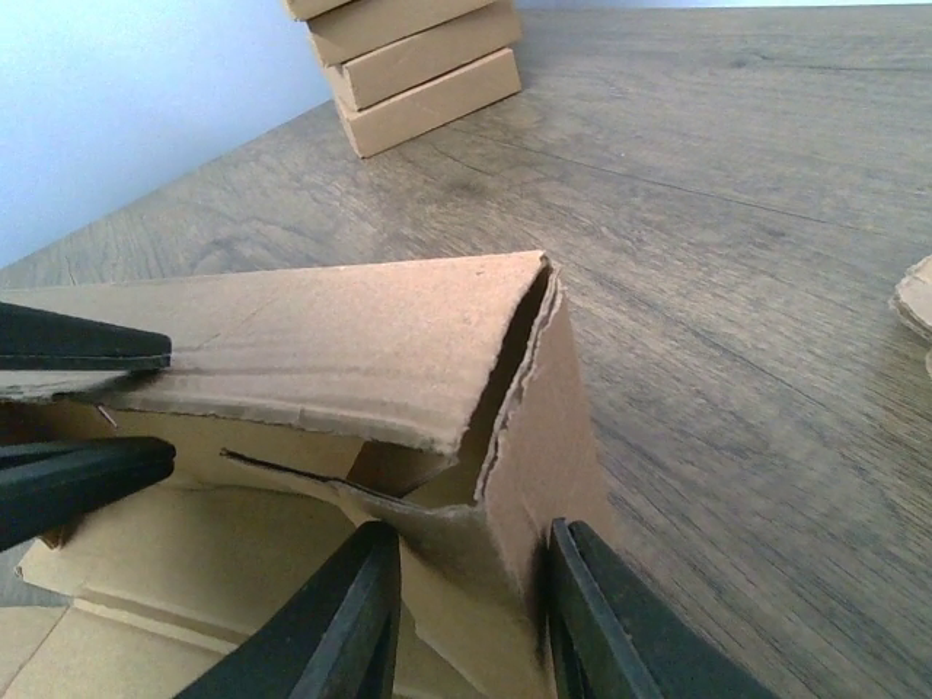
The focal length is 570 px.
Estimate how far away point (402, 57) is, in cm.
39.7
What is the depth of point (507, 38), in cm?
41.3
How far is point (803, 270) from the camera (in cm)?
20.6
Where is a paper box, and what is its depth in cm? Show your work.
Pixel: (487, 80)
Edges: (346, 129), (519, 78)
Span in pixels = sqrt((519 - 346)^2 + (129 - 78)^2) = 180 px
Real span: about 13.6 cm
Depth = focal length * real span / span in pixels = 570 * 13.6 / 180 = 43.1 cm
